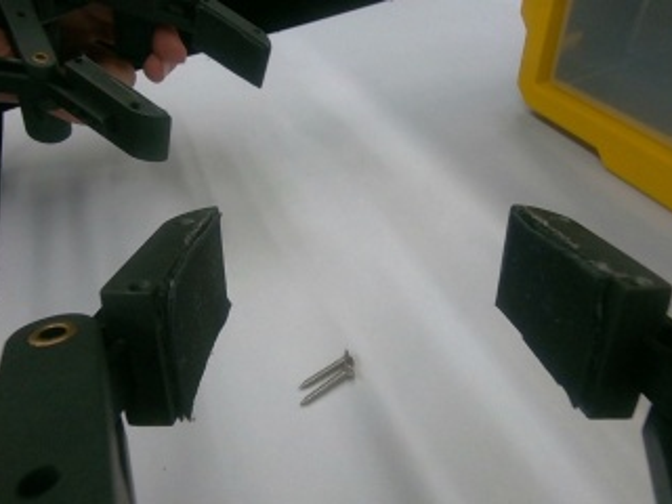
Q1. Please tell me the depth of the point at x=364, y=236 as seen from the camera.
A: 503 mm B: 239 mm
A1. B

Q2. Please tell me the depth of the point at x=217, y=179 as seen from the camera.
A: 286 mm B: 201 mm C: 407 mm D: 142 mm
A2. A

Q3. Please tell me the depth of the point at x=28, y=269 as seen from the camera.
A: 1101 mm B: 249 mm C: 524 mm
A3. B

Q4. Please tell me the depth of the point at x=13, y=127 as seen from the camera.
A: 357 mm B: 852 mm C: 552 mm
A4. A

